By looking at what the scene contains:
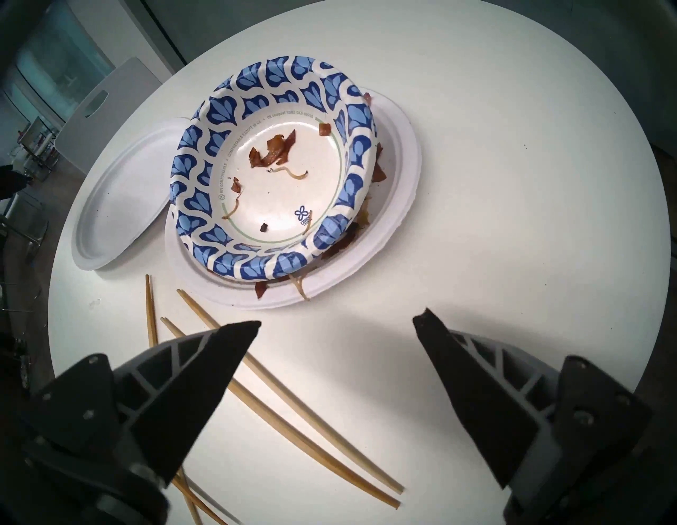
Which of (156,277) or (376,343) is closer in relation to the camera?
(376,343)

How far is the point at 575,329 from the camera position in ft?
0.450

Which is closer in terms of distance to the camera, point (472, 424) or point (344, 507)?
point (472, 424)

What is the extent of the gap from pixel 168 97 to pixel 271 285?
21.38 inches

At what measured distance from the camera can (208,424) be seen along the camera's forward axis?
174 mm

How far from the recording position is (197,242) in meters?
0.198

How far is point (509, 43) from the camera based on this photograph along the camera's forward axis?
27.1 centimetres

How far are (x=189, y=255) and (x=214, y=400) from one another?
0.597 ft

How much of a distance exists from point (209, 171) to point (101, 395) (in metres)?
0.226

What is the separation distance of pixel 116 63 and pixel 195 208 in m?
1.548

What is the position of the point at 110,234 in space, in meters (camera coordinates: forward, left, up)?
(0.310, 0.306, 0.030)

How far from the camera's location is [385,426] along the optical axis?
0.147 m

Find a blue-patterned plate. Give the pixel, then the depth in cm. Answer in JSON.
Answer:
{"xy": [274, 176], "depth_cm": 22.9}

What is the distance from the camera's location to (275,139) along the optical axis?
0.222 metres

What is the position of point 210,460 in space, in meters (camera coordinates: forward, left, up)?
(0.162, 0.091, -0.150)

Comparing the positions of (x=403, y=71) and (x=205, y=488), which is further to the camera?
(x=403, y=71)

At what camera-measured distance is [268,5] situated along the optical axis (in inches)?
26.32

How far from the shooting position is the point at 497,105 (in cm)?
22.9
